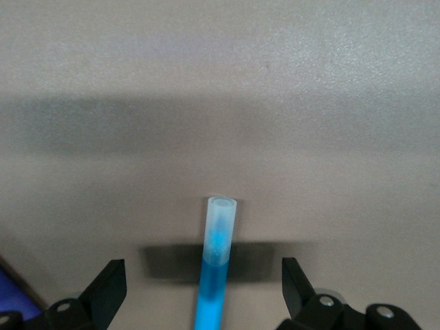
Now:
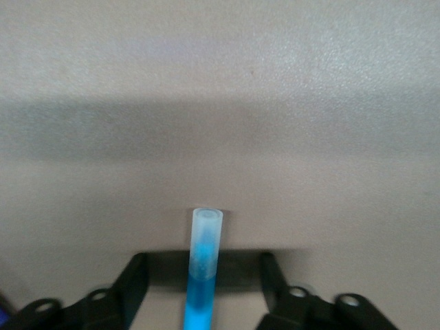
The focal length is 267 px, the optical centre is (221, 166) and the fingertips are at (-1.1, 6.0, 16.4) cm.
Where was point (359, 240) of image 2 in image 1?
[367, 230]
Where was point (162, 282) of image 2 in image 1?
[172, 274]
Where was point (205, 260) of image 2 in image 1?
[220, 246]
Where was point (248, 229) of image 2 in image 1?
[260, 218]
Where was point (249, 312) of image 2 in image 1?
[258, 303]
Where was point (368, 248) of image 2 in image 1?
[374, 237]
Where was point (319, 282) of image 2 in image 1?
[327, 270]
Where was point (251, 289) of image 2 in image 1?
[261, 279]
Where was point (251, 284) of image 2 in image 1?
[262, 275]
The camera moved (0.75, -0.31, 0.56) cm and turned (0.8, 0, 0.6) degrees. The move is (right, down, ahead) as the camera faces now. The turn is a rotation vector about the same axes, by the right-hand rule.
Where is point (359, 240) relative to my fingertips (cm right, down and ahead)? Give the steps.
Same point in image 1: (367, 230)
Lens distortion: small
Without the rotation = (367, 230) rotated by (-0.8, 0, -0.6) degrees = (368, 232)
Shift in x = 368 − 359 = 9 px, too small to triangulate
Estimated depth ≈ 14.5 cm
Right of the camera = (x − centre x) × depth / focal length = (359 − 221) × 14.5 / 267 = 7.5 cm
Down from the camera = (y − centre y) × depth / focal length = (240 − 166) × 14.5 / 267 = 4.0 cm
Offset = (right, down, depth) − fingertips = (7.5, 4.0, 14.5) − (-1.1, 6.0, 16.4) = (8.6, -2.0, -1.9) cm
Would closing now pinch that exact spot? no
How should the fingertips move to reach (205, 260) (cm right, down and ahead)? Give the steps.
Same point in image 1: (220, 246)
Lens distortion: small
Without the rotation = (220, 246) rotated by (-0.8, 0, -0.6) degrees = (221, 250)
Shift in x = 221 − 205 = 16 px
Pixels from centre = 221 − 221 = 0 px
Depth = (focal length × move right − pixels from centre × move ahead) / shift = (267 × 0.75 − 0 × 0.56) / 16 = (200.25 − 0) / 16 = 200.25 / 16 = 12.5 cm
Right of the camera = (x − centre x) × depth / focal length = (205 − 221) × 12.5 / 267 = -0.7 cm
Down from the camera = (y − centre y) × depth / focal length = (260 − 166) × 12.5 / 267 = 4.4 cm
Offset = (right, down, depth) − fingertips = (-0.7, 4.4, 12.5) − (-1.1, 6.0, 16.4) = (0.4, -1.6, -3.9) cm
Would closing now pinch that exact spot? no
